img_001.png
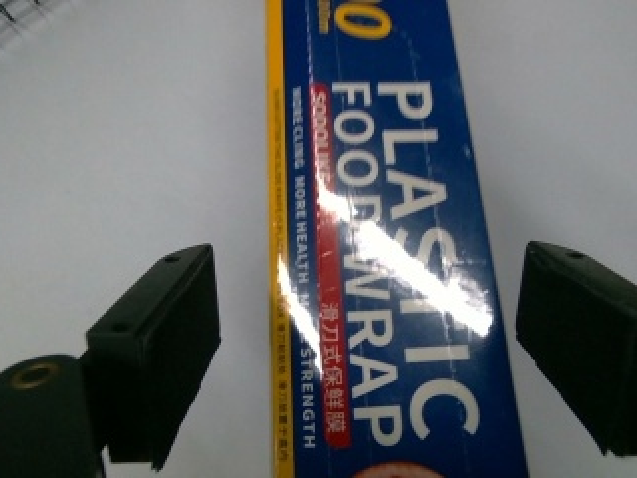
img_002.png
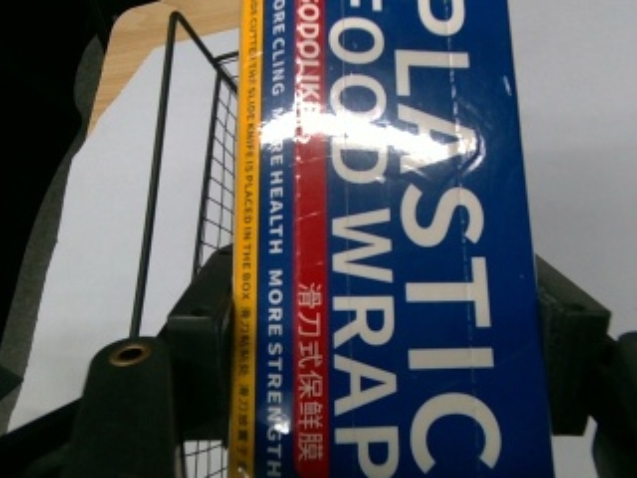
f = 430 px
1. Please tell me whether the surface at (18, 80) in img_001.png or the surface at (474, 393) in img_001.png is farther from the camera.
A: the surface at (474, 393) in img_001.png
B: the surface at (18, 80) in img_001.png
B: the surface at (18, 80) in img_001.png
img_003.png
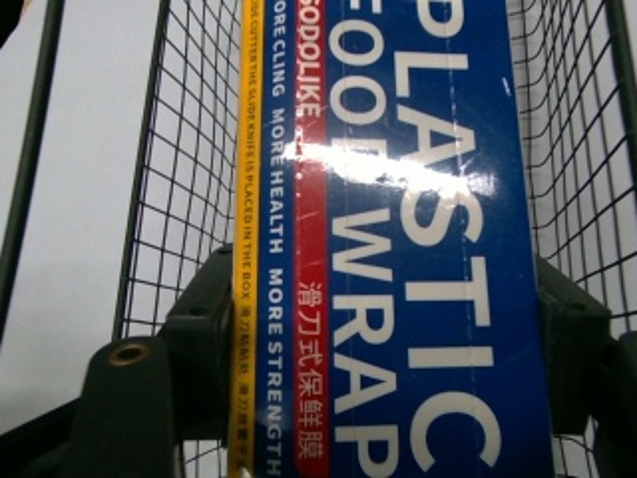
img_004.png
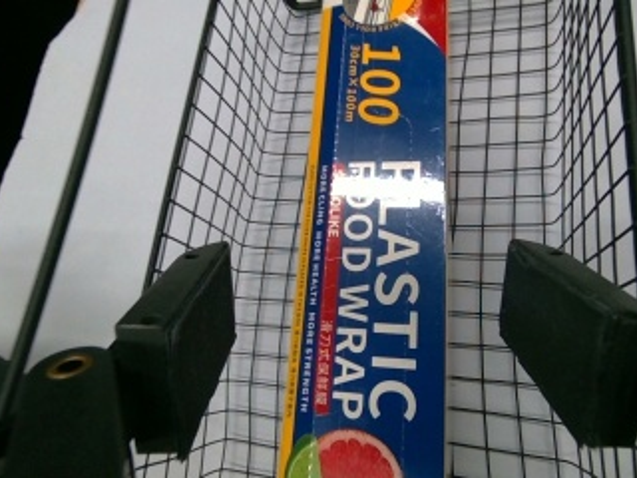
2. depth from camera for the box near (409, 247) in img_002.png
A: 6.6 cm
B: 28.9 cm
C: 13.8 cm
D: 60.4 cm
A: 6.6 cm
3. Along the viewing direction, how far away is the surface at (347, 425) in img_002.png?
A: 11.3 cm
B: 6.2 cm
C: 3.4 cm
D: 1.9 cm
B: 6.2 cm
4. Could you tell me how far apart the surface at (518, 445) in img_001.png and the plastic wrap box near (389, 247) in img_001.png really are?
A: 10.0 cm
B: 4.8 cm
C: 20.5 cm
B: 4.8 cm
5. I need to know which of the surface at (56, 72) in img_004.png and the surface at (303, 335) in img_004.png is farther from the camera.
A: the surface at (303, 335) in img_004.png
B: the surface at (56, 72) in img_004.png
B: the surface at (56, 72) in img_004.png
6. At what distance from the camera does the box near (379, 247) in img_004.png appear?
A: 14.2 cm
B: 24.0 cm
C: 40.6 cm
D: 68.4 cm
A: 14.2 cm
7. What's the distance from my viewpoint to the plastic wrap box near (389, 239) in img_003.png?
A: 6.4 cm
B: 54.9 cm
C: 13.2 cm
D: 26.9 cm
A: 6.4 cm
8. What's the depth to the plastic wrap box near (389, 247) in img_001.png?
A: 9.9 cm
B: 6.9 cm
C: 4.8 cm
A: 9.9 cm
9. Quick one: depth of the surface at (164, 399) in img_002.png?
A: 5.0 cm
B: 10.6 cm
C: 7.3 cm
A: 5.0 cm
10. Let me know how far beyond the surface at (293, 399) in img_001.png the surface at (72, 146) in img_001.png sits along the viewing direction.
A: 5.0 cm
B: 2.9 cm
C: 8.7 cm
C: 8.7 cm
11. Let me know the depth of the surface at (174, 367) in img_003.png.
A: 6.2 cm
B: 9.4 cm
A: 6.2 cm
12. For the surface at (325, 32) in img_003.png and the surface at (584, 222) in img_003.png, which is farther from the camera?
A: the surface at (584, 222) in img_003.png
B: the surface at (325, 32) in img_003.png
A: the surface at (584, 222) in img_003.png
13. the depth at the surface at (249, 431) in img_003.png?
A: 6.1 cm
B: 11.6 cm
A: 6.1 cm
